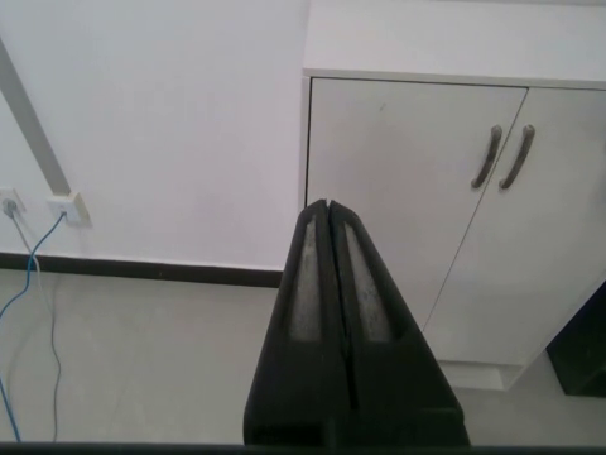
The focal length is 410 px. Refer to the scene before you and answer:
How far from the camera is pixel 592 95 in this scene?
0.514 m

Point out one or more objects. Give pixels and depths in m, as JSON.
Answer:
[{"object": "cabinet", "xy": [446, 204], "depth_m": 0.650}]

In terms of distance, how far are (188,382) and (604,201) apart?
99.5 centimetres

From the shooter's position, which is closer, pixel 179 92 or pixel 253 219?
pixel 179 92

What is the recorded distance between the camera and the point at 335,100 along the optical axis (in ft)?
1.724

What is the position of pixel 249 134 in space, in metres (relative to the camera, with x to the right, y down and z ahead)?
(-0.120, -0.206, 0.926)

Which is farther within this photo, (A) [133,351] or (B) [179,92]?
(A) [133,351]

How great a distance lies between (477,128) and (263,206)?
628mm

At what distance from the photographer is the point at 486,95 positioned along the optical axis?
0.519m

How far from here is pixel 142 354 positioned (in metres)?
1.141

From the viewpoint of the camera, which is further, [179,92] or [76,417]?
[76,417]

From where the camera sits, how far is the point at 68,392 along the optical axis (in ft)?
3.494

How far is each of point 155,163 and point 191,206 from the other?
149 mm

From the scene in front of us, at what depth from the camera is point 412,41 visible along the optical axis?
0.566 meters

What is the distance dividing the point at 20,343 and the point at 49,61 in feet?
2.599

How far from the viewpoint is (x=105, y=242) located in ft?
3.964

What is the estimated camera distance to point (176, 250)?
1.221 meters

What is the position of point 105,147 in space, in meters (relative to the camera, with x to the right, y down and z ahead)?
(-0.463, -0.188, 0.966)
